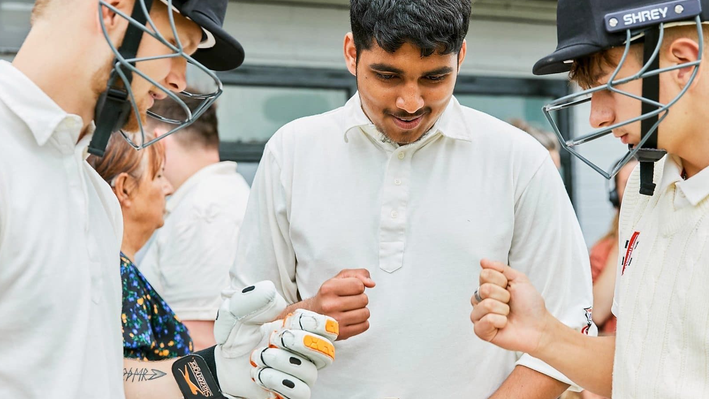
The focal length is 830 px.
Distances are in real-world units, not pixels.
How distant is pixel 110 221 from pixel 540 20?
5.47 m

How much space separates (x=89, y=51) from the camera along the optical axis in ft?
5.03

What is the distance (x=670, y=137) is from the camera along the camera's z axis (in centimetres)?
163

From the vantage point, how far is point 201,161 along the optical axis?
373 cm

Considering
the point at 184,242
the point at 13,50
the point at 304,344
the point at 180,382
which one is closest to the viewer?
the point at 304,344

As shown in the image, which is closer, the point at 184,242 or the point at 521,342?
the point at 521,342

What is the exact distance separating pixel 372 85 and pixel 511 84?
4672 millimetres

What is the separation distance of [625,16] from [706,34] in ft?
0.53

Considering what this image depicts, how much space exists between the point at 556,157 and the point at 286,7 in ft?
7.00

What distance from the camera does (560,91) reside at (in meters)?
6.87

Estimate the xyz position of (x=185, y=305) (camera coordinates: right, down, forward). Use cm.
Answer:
(-68, 43, 333)

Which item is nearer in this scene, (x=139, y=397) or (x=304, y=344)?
(x=304, y=344)

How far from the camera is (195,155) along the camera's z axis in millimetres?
3720

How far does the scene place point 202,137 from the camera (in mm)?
3716

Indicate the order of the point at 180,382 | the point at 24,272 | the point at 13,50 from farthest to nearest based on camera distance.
the point at 13,50 → the point at 180,382 → the point at 24,272

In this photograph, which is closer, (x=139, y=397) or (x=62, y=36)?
(x=62, y=36)

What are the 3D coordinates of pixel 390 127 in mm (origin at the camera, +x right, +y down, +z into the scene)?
(94, -187, 2137)

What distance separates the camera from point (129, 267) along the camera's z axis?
239cm

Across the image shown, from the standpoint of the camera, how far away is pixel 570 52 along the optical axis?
1.68 meters

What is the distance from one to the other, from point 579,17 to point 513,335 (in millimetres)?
688

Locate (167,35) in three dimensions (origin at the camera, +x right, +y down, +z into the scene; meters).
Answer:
(-0.38, -0.33, 1.66)

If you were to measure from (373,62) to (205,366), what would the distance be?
88 cm

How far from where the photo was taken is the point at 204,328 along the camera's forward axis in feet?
11.0
